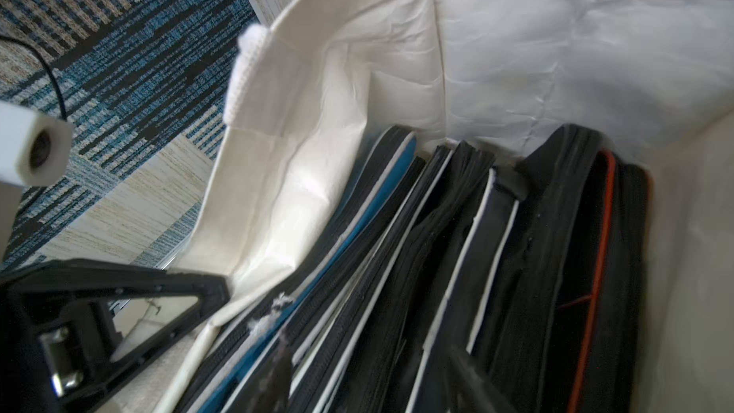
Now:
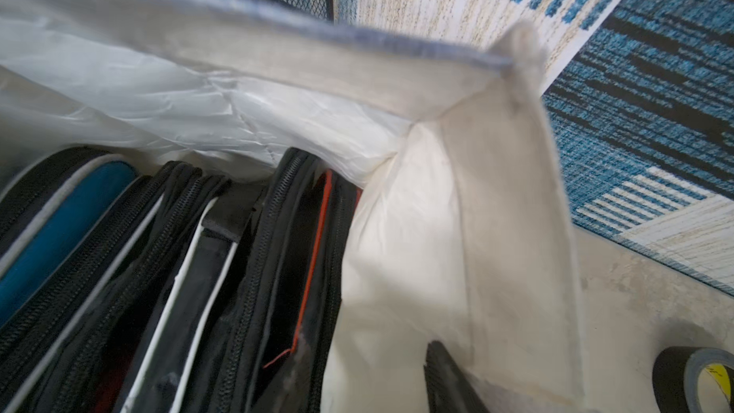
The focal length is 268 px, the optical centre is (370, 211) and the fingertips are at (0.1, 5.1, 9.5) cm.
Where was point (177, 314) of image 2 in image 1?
[477, 244]
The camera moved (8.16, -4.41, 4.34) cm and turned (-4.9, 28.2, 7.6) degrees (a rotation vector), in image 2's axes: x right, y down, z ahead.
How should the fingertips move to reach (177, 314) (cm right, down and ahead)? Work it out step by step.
In image 1: (477, 244)
Lens distortion: small
Without the rotation = (477, 244) rotated by (4.9, -28.2, -7.6) degrees = (342, 214)
Parallax in x = 342 - 177 = 165 px
Pixels from centre = 342 - 370 = -28 px
Depth = (focal length * move right - pixels from centre * move ahead) / parallax = (268 * 8.16 - (-28) * 4.34) / 165 = (2186.88 - (-121.52)) / 165 = 2308.4 / 165 = 14.0 cm
Right of the camera: about -10.1 cm
Down from the camera: about 5.1 cm
From the fingertips = (right, down, depth) - fingertips = (-10.1, 5.1, 14.0) - (0.1, 5.1, 9.5) = (-10.2, 0.0, 4.5) cm
Between the fingers? no
